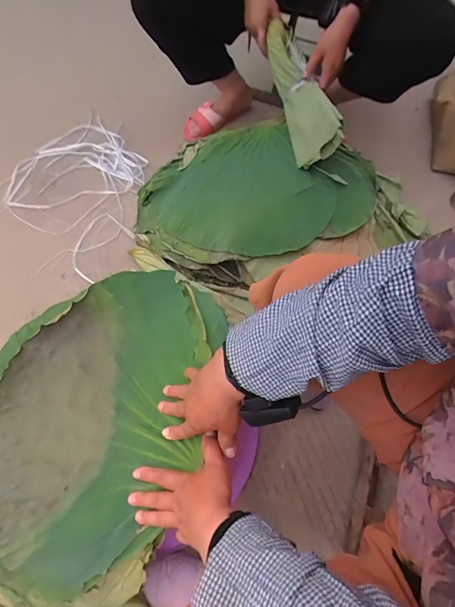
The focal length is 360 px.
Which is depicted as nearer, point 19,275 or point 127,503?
point 127,503

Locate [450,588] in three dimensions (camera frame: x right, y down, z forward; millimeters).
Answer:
(156, 200, 253)

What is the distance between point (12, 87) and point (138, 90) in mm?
471

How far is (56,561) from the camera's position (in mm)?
523

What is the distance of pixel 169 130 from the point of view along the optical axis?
4.248 feet

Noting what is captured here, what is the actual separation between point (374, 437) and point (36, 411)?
506mm

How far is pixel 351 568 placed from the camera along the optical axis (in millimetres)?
402

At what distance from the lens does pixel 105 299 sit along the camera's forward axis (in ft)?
2.129

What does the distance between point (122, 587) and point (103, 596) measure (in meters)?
0.046

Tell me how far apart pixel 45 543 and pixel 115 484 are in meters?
0.123

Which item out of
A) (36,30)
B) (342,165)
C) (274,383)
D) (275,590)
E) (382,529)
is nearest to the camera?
(275,590)

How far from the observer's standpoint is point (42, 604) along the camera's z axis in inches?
21.85

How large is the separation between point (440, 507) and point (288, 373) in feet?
0.532

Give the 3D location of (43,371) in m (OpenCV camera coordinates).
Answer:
(-0.303, 0.112, 0.592)

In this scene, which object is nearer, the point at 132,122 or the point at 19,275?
the point at 19,275

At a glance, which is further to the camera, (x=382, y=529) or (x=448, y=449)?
(x=382, y=529)

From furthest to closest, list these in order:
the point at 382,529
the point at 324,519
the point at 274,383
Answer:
the point at 324,519 → the point at 382,529 → the point at 274,383

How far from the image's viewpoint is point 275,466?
0.776 metres

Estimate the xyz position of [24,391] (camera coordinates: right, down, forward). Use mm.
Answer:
(-324, 140, 575)

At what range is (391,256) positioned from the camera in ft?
1.021

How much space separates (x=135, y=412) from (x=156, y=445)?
6.7cm

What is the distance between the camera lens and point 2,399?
56.8cm

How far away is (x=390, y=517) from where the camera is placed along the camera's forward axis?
17.55 inches
